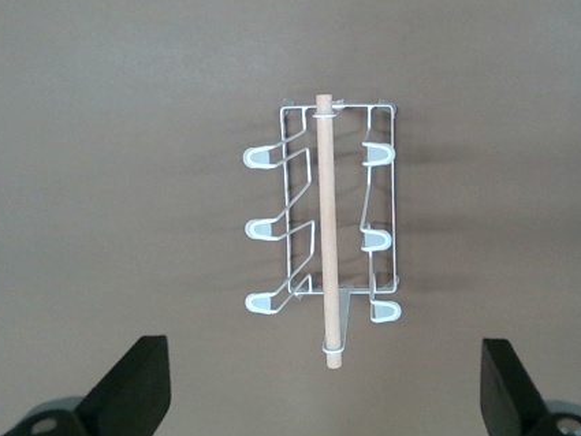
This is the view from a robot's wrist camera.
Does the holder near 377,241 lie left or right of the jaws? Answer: The answer is right.
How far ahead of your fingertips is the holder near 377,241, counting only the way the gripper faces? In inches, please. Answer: 12.6 inches along the approach axis.
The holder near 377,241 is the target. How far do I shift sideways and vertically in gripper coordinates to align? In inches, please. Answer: Move the gripper 1.1 inches to the right and 1.2 inches down.
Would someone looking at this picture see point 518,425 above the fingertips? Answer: No.
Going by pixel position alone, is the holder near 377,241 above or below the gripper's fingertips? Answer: The holder near 377,241 appears above the gripper's fingertips in the camera image.
